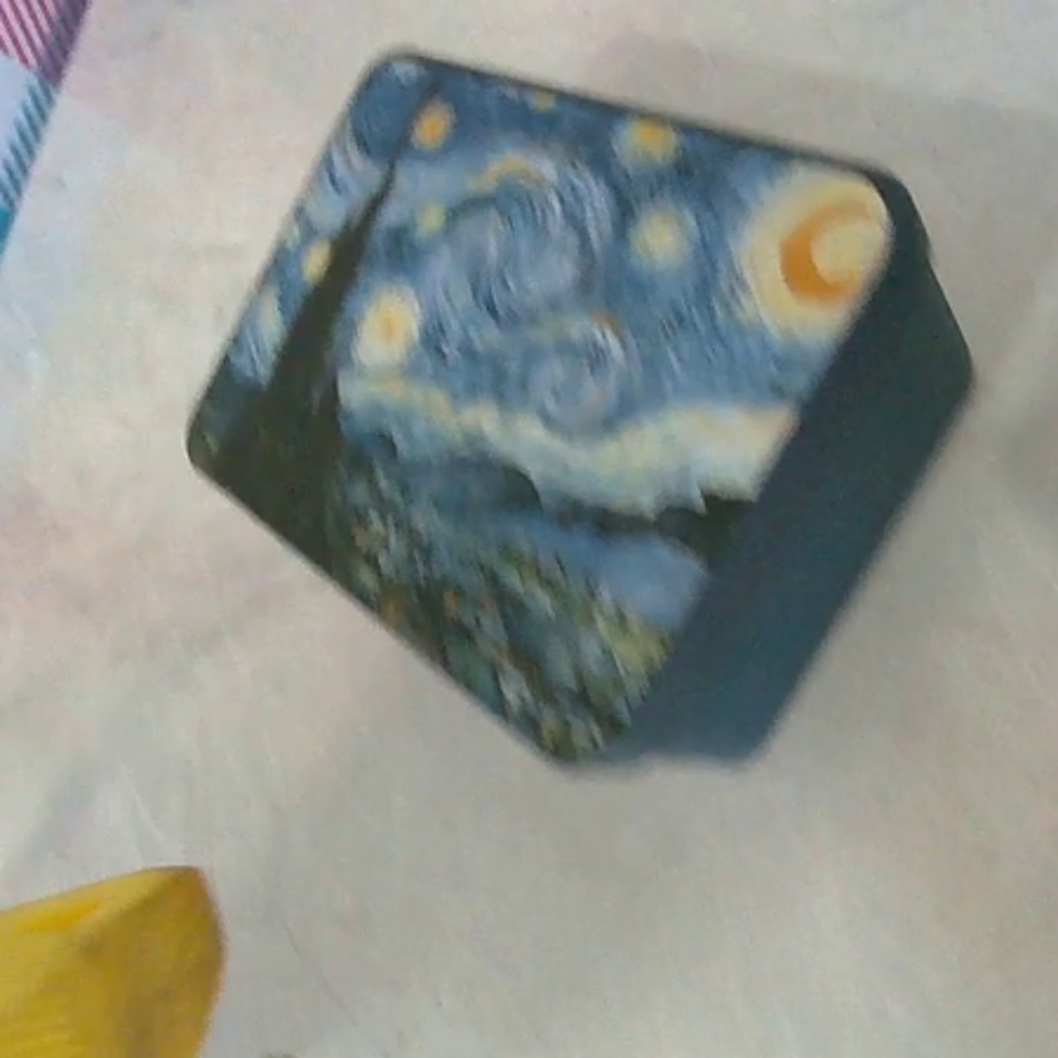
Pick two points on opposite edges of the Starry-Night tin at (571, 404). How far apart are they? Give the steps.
Actual size ≈ 12.5 cm
Opposite edges: (433, 657), (722, 132)
Size in the image = √((722 - 433)² + (657 - 132)²) = 599 px
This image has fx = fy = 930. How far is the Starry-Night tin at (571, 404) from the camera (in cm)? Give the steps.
Distance = focal length × actual size / size in the image = 930 × 12.5 / 599 = 19.4 cm
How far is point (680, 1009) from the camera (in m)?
0.233
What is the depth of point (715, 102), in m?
0.288
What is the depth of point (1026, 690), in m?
0.209
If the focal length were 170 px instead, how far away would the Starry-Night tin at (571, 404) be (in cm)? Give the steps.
Distance = focal length × actual size / size in the image = 170 × 12.5 / 599 = 3.5 cm
